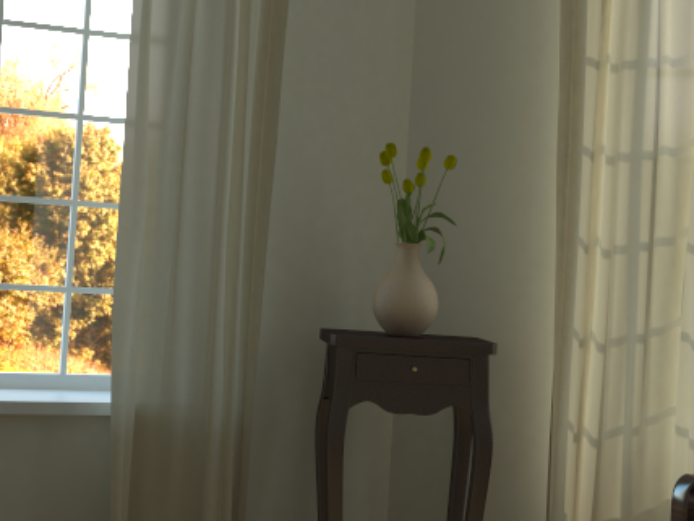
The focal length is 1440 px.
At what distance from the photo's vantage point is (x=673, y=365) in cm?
465

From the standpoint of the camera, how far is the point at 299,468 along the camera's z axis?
4840 millimetres

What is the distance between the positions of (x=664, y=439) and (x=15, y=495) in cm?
203

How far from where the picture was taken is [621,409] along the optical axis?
4602mm

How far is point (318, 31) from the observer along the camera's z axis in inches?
190

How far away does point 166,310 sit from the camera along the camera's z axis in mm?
4466

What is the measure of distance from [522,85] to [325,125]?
2.24 ft

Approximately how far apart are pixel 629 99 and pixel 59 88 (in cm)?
186

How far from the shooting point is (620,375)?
4597mm

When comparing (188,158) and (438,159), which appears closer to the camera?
(188,158)

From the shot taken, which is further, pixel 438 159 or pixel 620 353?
pixel 438 159

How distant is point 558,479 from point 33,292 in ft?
5.93

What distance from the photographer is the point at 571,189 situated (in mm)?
4697

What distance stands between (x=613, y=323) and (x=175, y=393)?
1.38 m

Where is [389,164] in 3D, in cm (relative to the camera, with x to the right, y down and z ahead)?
(15, -33, 496)

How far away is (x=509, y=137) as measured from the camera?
489 cm

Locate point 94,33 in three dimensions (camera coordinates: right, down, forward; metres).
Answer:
(-0.85, -0.77, 4.78)

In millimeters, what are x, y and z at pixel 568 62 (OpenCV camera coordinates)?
(712, -639, 4661)

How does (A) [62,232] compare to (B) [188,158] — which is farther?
(A) [62,232]

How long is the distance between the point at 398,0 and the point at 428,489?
167cm

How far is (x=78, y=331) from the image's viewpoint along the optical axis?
15.8 ft
